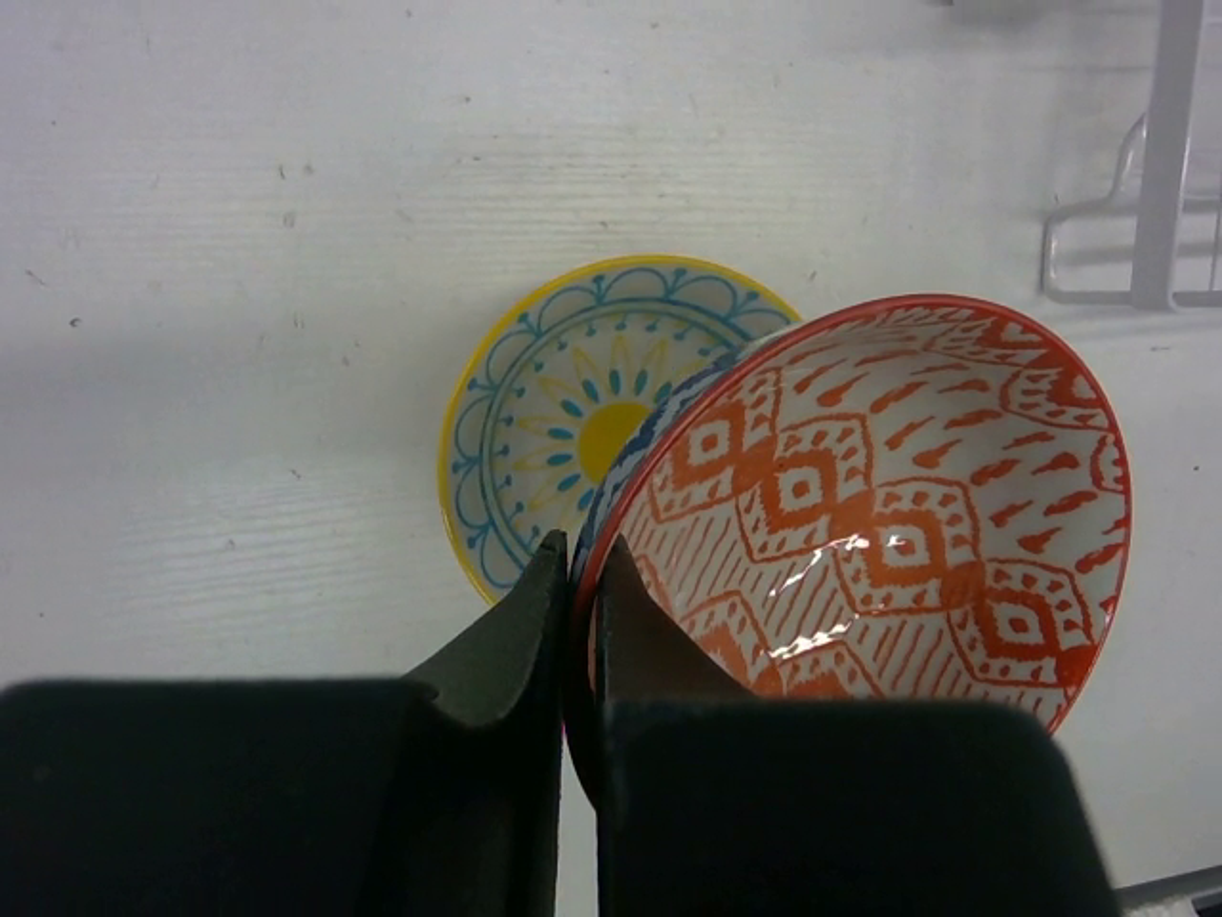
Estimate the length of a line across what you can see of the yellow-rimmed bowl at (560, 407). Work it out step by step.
Physical size ≈ 10.0 cm
Opposite edges: (445, 518), (707, 262)
Size in the image = sqrt((707 - 445)^2 + (518 - 262)^2) = 366 px
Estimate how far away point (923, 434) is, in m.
0.161
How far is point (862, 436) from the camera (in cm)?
16.4
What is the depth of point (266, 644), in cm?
25.4
